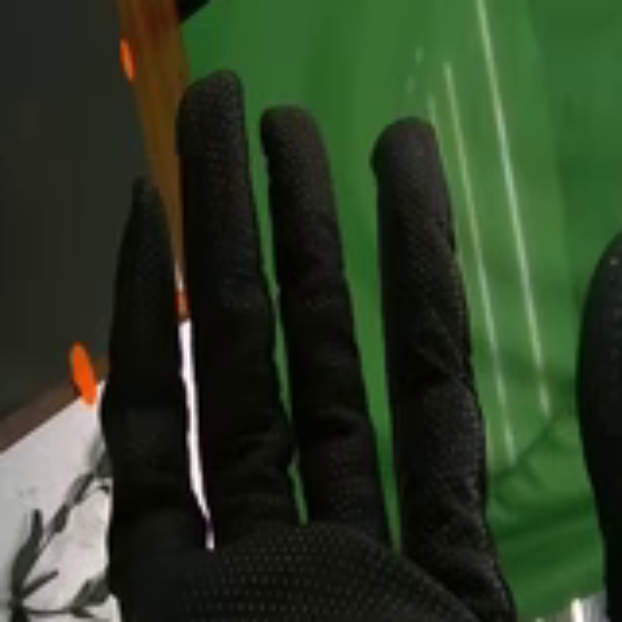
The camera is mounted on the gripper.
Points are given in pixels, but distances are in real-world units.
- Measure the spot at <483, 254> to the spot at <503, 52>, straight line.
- 0.32 m
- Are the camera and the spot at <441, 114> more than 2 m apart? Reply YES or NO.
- NO
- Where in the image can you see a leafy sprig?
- <25, 592>
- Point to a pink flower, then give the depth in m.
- not in frame
